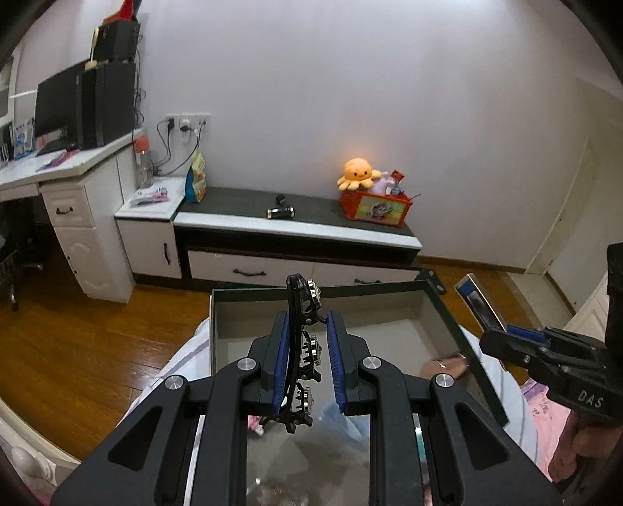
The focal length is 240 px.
distance between the grey open box @ [444, 315] and the red toy bin @ [376, 206] (centimeters): 93.8
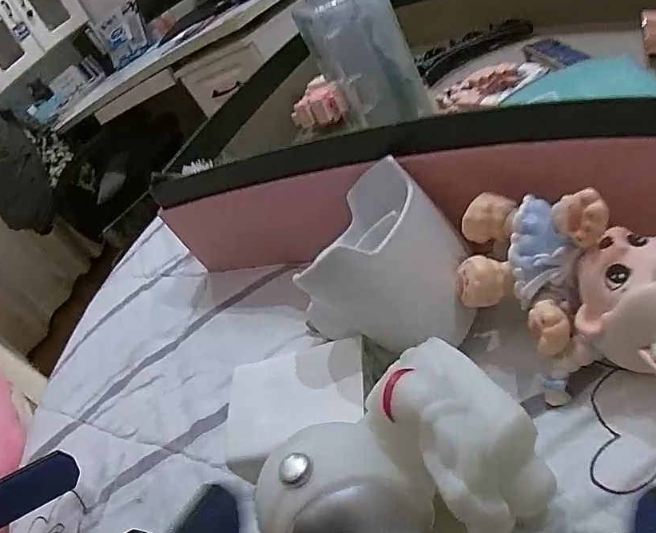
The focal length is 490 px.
distance between the blue dress @ [538, 248] and the white charger cube @ [292, 406] (centimeters): 8.7
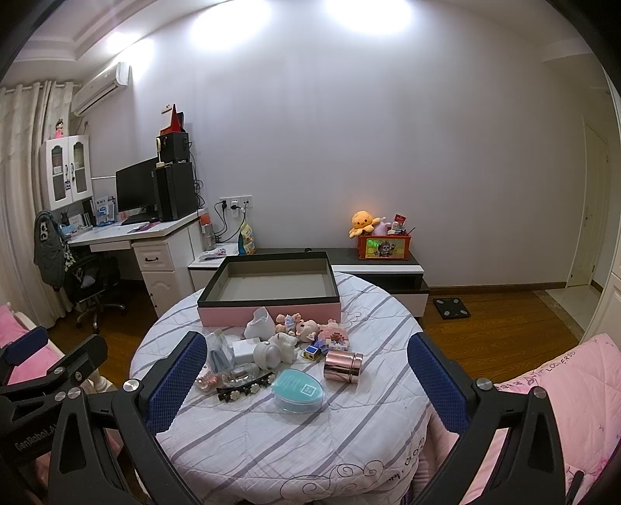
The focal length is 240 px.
distance between the shiny rose-gold metal cylinder @ [344, 367] and point [307, 366] (centimeters): 7.3
